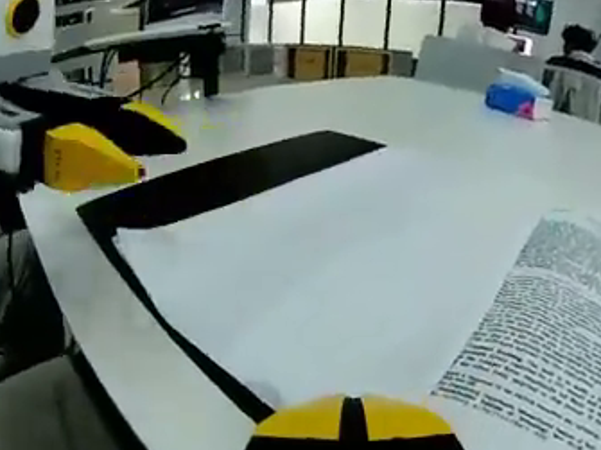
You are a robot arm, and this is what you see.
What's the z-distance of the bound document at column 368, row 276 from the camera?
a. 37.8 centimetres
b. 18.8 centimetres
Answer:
b
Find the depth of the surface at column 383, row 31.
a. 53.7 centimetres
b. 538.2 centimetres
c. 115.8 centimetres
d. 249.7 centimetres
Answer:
b
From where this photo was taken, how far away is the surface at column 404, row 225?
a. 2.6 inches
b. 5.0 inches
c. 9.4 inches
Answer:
c
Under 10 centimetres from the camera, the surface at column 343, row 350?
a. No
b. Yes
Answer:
a
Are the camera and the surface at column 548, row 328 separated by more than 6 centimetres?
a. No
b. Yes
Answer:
b
